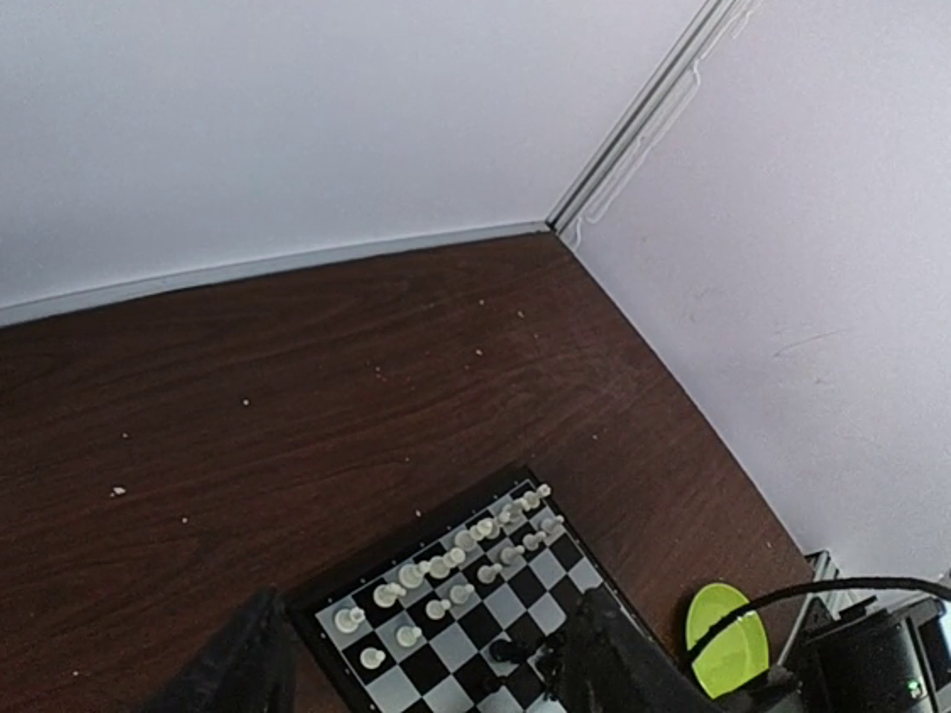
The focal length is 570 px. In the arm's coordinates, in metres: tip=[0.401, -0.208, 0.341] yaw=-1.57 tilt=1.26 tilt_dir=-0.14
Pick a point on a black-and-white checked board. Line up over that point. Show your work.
Black-and-white checked board: pixel (440, 674)
Where the gripper would land: below the picture
Offset right in the picture ≈ 0.149 m
Offset up in the picture ≈ 0.056 m
Picture right, in the arm's axes = (cos(yaw), sin(yaw)) = (cos(-1.57), sin(-1.57)) = (0.001, -1.000)
Picture up, in the arm's axes = (-sin(yaw), cos(yaw)) = (1.000, 0.001)
Move = offset right × picture right + offset up × picture up = 0.149 × (0.001, -1.000) + 0.056 × (1.000, 0.001) = (0.056, -0.149) m
Goal = tip + move = (0.401, -0.208) + (0.056, -0.149) = (0.457, -0.357) m
Distance to move = √(0.056² + (-0.149)²) = 0.159 m
Lined up before moving (within 0.02 m)? 0.159 ≥ 0.02, so no
